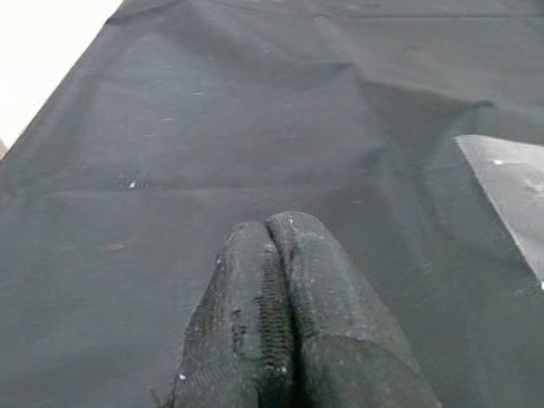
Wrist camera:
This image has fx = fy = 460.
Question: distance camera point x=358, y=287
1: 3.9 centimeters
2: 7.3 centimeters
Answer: 2

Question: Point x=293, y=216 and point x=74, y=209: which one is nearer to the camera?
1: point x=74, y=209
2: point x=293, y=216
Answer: 2

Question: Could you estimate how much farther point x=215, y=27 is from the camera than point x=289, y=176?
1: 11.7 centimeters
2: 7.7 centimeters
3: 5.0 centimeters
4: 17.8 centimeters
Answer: 1

